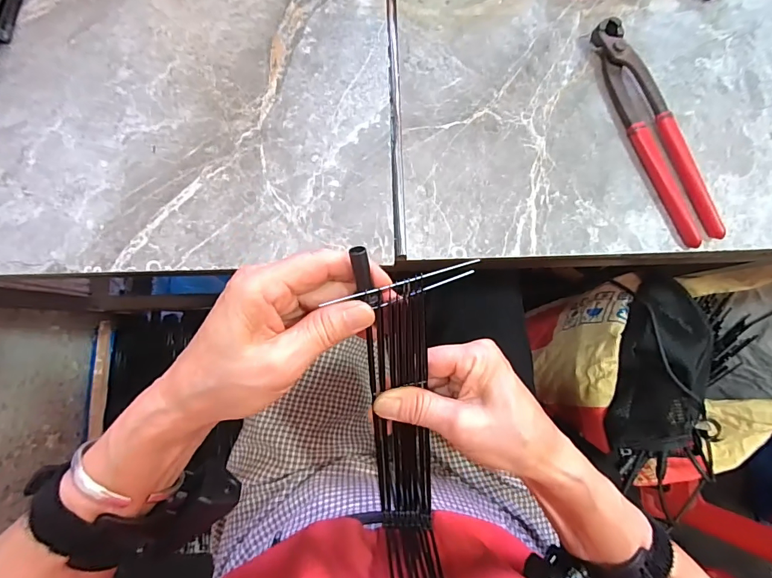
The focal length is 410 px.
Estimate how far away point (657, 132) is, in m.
0.336
